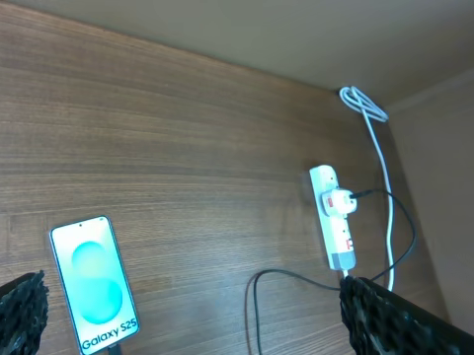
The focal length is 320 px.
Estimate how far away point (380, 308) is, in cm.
8.1
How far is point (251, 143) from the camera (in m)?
0.59
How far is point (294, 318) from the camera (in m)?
0.52
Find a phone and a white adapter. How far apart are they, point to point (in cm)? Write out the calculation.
Phone: pixel (102, 307), depth ≈ 36.3 cm
White adapter: pixel (336, 203), depth ≈ 58.9 cm
Difference across the image ≈ 37.6 cm
Depth difference = 58.9 - 36.3 = 22.6 cm
Straight-line distance = √(difference across the image² + depth difference²) = √(37.6² + 22.6²) = 43.9 cm
